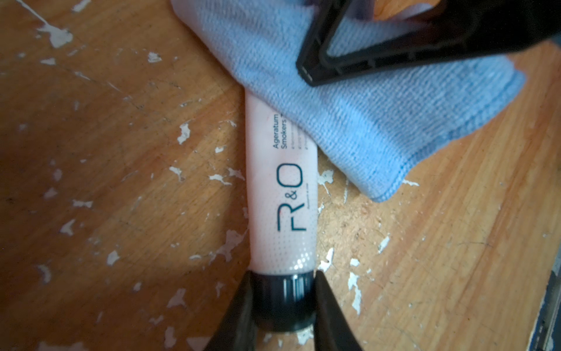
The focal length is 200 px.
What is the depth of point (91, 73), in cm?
10.0
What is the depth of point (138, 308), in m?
0.089
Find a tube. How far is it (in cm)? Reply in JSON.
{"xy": [281, 150], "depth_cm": 9.5}
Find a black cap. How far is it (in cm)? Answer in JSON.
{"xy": [283, 294], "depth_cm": 7.9}
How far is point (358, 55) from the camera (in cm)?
8.6
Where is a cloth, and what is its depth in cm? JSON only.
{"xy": [378, 121], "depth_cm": 9.8}
